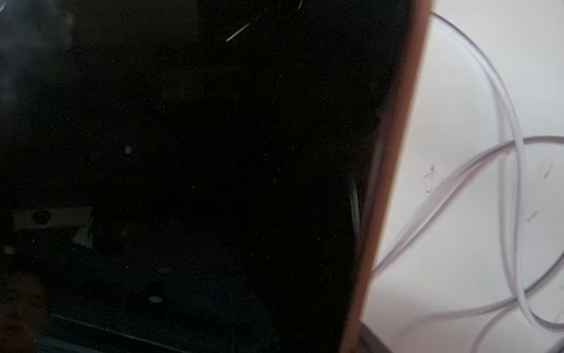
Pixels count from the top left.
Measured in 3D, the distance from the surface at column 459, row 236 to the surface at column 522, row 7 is thirteen centimetres.
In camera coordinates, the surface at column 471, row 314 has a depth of thirty-six centimetres.
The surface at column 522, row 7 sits thirty-three centimetres from the camera.
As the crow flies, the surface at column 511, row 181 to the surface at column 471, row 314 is eight centimetres.
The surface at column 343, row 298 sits nine centimetres from the camera.
